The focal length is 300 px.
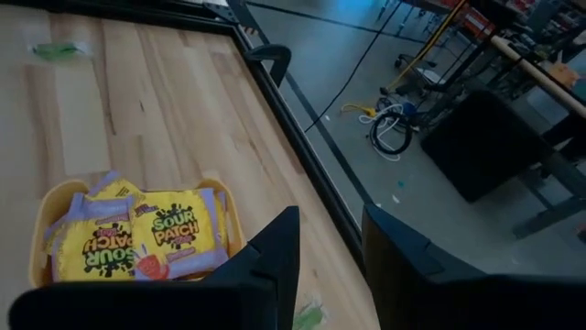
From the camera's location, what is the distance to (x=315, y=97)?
2214 millimetres

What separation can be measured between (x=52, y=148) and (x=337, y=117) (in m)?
1.96

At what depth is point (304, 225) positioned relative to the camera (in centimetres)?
39.3

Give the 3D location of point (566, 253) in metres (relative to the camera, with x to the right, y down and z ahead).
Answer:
(2.066, 0.661, 2.253)

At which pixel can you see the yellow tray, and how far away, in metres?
[229, 220], 0.300 metres

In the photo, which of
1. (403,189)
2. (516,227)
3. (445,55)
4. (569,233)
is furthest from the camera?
(445,55)

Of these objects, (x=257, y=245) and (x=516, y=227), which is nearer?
(x=257, y=245)

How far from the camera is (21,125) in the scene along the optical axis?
1.046ft

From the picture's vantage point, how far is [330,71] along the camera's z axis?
2.60 meters

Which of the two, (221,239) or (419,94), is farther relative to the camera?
(419,94)

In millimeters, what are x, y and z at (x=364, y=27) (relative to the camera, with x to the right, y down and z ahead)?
(860, -1728, 3677)

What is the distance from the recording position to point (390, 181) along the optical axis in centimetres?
194.4

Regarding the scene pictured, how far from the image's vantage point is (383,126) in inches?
90.02

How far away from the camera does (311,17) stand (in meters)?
3.21

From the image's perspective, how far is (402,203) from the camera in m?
1.85

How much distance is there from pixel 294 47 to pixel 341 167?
132.9 centimetres

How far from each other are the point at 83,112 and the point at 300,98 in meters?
1.85

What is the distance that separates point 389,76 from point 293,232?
3246mm
